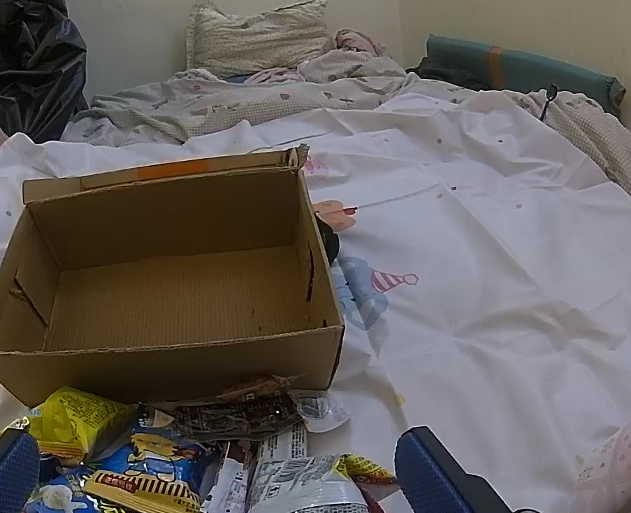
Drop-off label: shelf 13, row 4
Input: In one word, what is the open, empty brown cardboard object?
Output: Box
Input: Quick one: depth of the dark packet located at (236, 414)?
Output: 29.1 cm
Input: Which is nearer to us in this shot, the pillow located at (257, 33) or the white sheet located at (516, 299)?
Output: the white sheet
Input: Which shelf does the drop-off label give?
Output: Shelf 13
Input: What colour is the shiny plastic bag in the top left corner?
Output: The shiny plastic bag is black.
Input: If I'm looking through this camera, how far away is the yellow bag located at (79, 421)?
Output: 23.6 cm
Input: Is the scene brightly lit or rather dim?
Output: The scene is rather dim, with soft, muted light.
